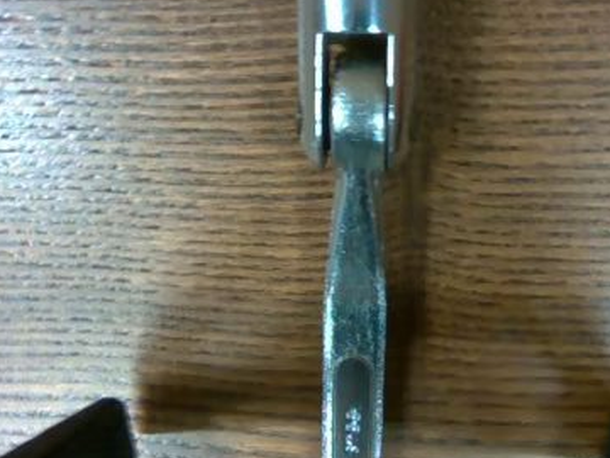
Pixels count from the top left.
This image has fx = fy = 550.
point [448, 431] camera range (meters) = 0.10
point [443, 90] depth value (meters) = 0.08
range point [443, 90] to point [492, 372] (meters) = 0.05
depth to point [68, 426] (meters) = 0.08
point [166, 384] depth estimate (meters) = 0.10
Euclidean point [166, 384]–point [68, 426] (meters) = 0.02
line length point [480, 38] to point [582, 329] (meters) = 0.05
depth of point [480, 38] (meters) = 0.08
